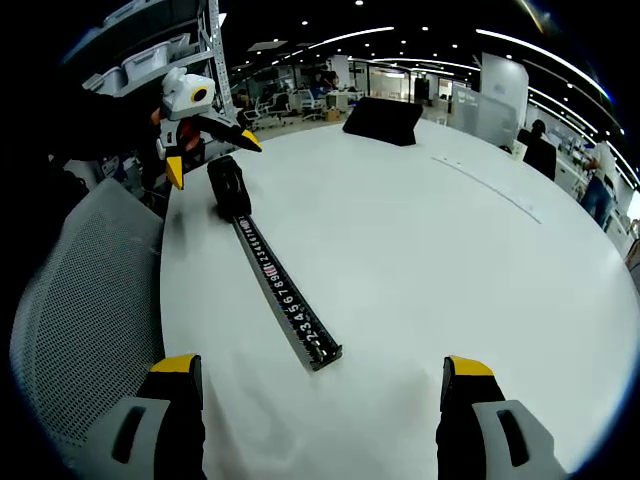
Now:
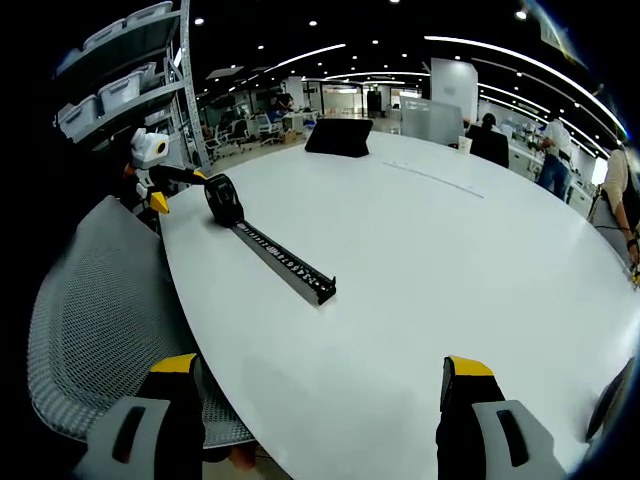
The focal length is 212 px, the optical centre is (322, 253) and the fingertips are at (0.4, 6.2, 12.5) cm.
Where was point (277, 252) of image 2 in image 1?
[265, 257]
